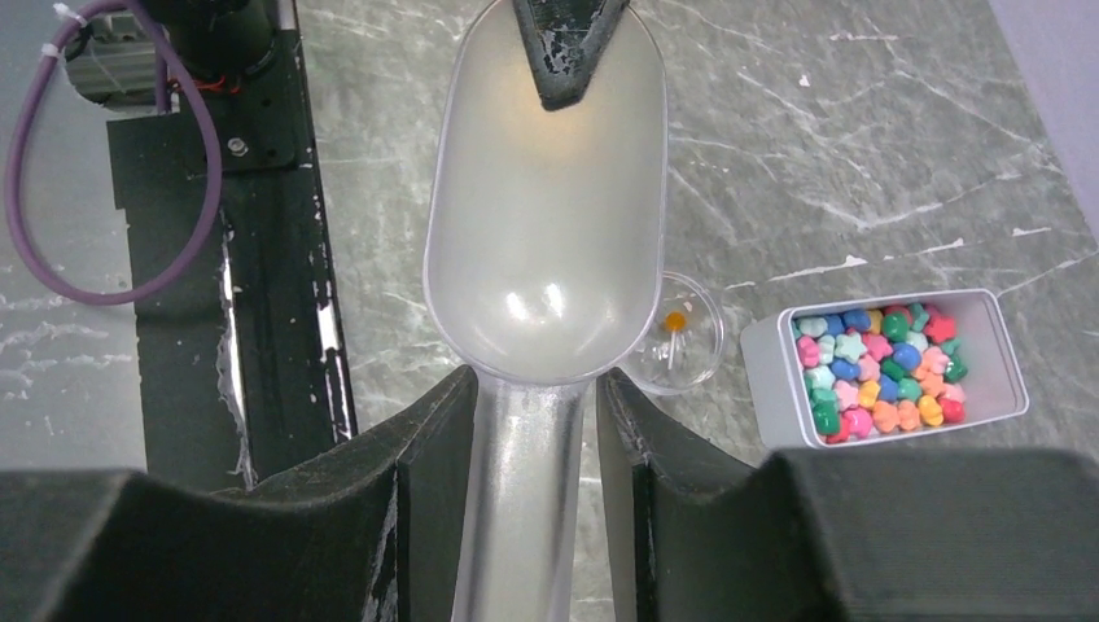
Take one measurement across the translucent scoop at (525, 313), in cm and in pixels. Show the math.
Actual size ≈ 5.7 cm
Opposite edges: (428, 306), (649, 322)
Apparent size = √((649 − 428)² + (322 − 306)²) = 222 px
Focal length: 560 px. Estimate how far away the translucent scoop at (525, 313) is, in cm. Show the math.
Depth = focal length × actual size ÷ apparent size = 560 × 5.7 ÷ 222 = 14.4 cm
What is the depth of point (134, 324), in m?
0.35
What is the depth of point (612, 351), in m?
0.14
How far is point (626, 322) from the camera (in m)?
0.14
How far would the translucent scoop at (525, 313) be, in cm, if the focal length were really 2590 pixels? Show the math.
Depth = focal length × actual size ÷ apparent size = 2590 × 5.7 ÷ 222 = 66.5 cm
